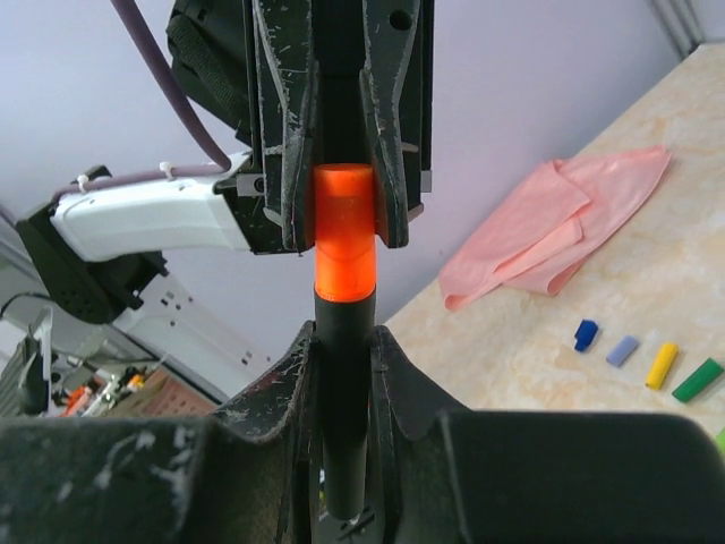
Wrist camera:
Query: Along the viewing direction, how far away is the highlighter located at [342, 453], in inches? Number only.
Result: 5
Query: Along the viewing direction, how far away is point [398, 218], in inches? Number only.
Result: 4
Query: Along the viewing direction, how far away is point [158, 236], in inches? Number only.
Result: 14
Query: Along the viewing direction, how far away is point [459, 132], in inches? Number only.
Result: 29
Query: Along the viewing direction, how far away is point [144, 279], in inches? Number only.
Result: 17
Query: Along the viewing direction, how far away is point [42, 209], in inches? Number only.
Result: 15
